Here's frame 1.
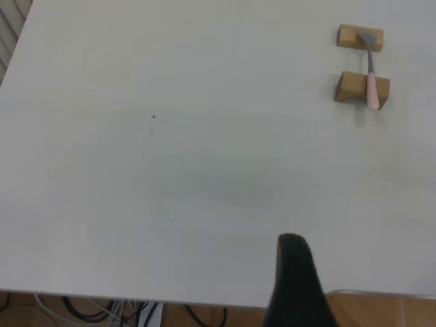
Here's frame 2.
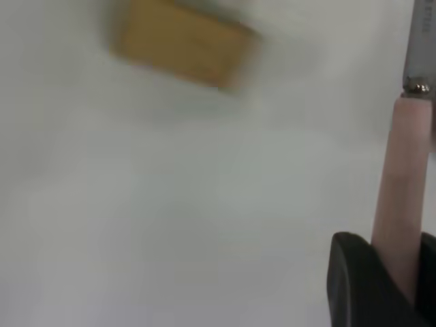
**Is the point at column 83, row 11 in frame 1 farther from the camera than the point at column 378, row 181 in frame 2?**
yes

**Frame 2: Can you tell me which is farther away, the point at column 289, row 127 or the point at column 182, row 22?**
point at column 289, row 127

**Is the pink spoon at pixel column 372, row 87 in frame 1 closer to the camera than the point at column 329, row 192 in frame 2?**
no

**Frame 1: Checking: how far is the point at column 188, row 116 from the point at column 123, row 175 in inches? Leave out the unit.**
4.6

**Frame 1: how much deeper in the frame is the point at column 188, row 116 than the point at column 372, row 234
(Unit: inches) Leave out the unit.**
3.0

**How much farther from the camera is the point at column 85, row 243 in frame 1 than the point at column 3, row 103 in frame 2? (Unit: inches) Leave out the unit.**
10.3

